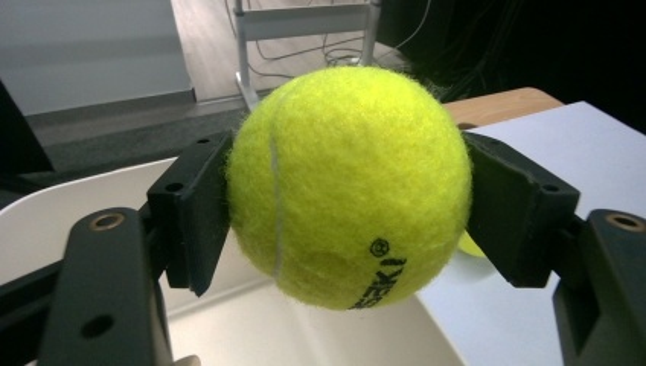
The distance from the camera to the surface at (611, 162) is nineteen inches.
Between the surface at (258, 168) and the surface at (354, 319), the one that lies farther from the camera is the surface at (354, 319).
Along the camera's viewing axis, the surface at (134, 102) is sixty-three inches out.
